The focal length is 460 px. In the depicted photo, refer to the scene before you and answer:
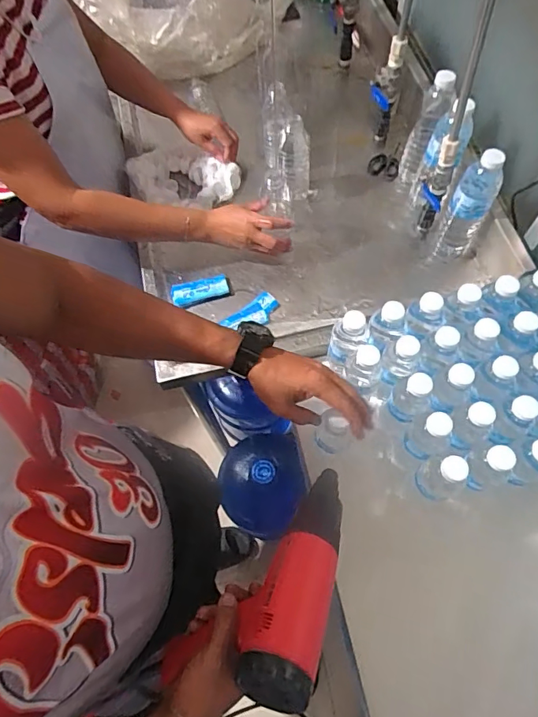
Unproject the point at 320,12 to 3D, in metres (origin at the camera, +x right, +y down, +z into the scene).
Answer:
(0.123, -0.830, 1.114)

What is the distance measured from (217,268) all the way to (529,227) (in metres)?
0.540

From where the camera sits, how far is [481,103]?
3.105 feet

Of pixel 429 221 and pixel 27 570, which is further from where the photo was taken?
pixel 429 221

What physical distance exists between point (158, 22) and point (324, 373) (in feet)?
3.131

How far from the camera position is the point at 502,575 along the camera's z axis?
664 millimetres

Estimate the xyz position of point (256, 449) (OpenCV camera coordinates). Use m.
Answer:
(-0.036, 0.251, 1.282)

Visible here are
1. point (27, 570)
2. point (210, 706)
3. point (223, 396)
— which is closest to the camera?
point (27, 570)

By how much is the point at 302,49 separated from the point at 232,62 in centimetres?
17.4

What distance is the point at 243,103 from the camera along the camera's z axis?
3.623 feet

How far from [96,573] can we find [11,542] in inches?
3.86

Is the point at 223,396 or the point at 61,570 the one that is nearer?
the point at 61,570

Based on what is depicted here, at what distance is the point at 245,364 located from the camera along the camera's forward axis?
58.5 centimetres

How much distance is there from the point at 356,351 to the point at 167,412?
1170 mm

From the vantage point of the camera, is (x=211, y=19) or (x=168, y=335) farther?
(x=211, y=19)

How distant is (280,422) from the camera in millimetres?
1271

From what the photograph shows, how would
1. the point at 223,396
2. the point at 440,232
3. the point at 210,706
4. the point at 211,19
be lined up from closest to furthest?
the point at 210,706
the point at 440,232
the point at 211,19
the point at 223,396

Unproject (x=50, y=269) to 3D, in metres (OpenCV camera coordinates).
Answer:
(-0.226, -0.092, 0.480)

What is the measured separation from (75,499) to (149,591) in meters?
0.136

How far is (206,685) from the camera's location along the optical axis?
44.0 cm

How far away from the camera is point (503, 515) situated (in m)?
0.703

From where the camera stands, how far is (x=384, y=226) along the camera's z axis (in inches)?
34.78

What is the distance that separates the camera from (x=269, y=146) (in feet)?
2.970
